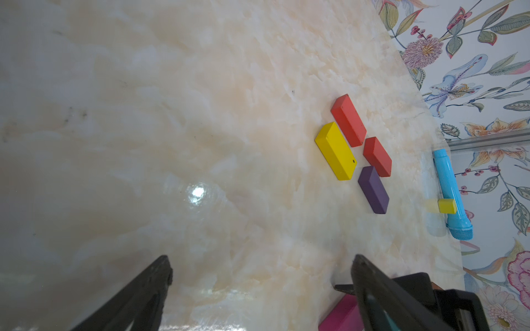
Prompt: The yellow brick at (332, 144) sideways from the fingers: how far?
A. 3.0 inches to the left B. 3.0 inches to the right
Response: B.

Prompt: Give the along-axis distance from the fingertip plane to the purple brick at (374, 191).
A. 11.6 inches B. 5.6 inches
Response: B.

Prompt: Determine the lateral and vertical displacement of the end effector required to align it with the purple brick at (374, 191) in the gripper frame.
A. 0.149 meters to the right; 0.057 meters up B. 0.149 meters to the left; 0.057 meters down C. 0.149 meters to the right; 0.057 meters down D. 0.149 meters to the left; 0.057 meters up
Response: C.

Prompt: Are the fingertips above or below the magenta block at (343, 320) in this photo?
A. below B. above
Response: B.

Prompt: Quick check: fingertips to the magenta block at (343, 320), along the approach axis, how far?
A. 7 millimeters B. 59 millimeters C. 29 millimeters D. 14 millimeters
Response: C.

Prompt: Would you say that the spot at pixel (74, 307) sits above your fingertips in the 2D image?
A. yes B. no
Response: B.

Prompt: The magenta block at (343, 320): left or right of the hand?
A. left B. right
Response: B.

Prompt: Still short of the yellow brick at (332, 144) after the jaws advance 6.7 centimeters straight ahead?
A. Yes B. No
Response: A.

